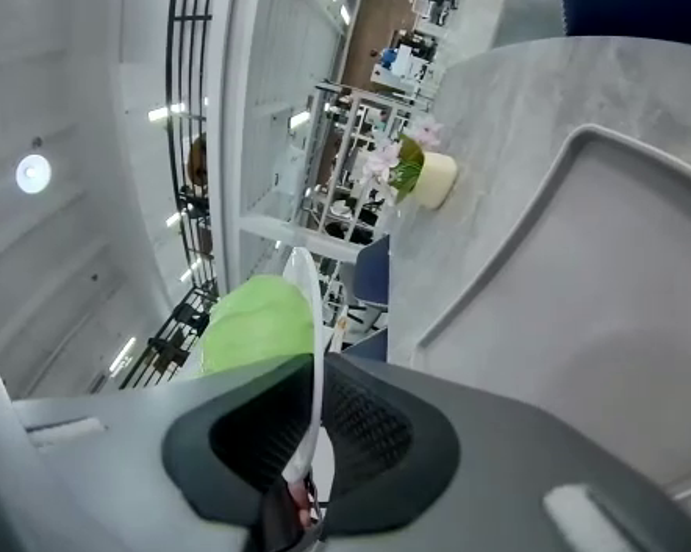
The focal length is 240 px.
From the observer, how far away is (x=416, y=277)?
55.0 cm

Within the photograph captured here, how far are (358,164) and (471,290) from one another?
8.606ft

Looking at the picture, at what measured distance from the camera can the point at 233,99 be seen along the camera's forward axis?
2.097 metres

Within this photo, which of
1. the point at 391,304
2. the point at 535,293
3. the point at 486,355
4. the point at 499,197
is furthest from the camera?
the point at 391,304

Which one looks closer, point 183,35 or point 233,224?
point 183,35

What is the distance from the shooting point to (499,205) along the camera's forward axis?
30.0cm

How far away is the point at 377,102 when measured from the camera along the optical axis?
2131 mm

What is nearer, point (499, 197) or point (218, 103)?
point (499, 197)

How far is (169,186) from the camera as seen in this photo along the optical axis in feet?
13.534

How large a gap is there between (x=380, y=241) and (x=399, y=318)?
1.720 ft

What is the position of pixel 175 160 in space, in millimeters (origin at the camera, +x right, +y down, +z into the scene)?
(-2705, -1793, 2933)

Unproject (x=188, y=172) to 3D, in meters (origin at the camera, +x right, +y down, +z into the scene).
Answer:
(-2.514, -1.606, 3.075)

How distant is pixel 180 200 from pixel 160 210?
1.349m

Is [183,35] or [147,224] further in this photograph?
[147,224]

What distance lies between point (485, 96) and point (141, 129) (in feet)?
16.537

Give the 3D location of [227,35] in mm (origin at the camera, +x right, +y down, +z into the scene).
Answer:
(-1214, -2538, 1553)

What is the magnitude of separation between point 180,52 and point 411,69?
13.588 feet

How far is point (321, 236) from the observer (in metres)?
3.457

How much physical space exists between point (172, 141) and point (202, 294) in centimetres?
370.0

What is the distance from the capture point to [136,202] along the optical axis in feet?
11.112

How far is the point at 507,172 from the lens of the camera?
0.948ft

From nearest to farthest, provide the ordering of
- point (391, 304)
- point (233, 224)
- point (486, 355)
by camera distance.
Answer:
1. point (486, 355)
2. point (391, 304)
3. point (233, 224)

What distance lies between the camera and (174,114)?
2388mm
